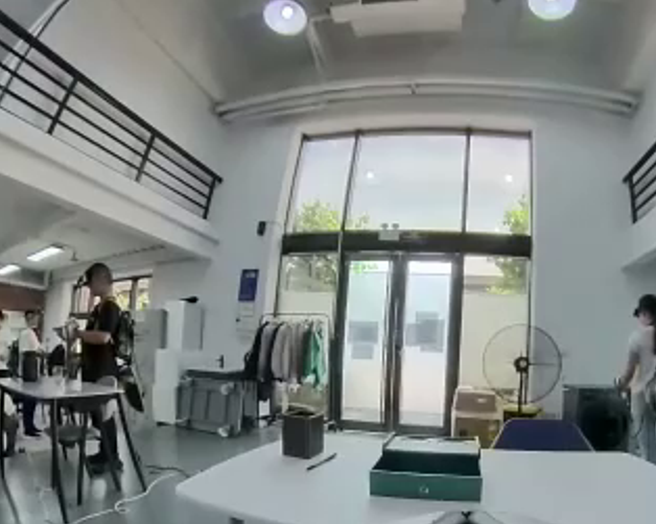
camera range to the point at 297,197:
5.3 m
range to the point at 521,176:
4.1 m
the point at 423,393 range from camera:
3.7 m
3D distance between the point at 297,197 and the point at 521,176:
3.4 m
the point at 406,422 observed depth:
3.7 m
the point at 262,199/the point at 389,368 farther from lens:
the point at 262,199
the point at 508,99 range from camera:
4.2 m
